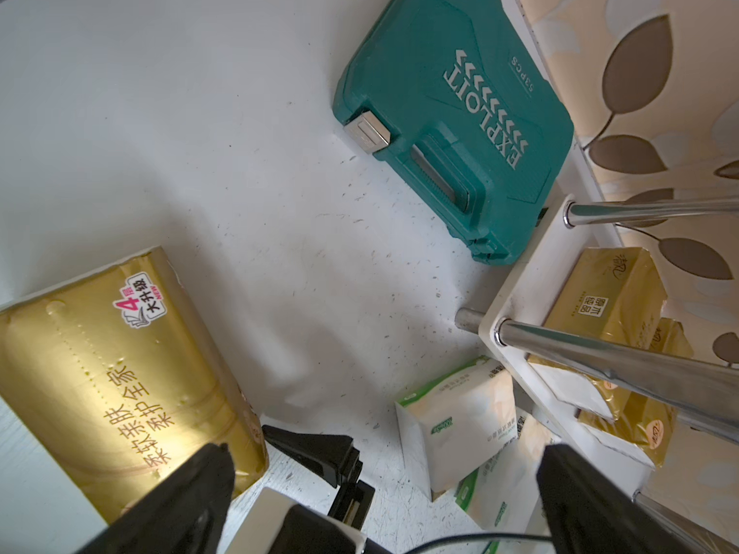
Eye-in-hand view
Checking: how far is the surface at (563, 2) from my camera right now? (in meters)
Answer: Around 0.39 meters
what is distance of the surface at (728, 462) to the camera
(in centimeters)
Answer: Around 66 centimeters
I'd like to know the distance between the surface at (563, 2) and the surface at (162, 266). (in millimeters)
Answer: Around 512 millimeters
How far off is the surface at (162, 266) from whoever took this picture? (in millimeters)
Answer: Around 210 millimeters
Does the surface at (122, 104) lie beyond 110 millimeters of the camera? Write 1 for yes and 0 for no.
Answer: 1
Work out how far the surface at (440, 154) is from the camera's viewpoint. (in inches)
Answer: Around 12 inches
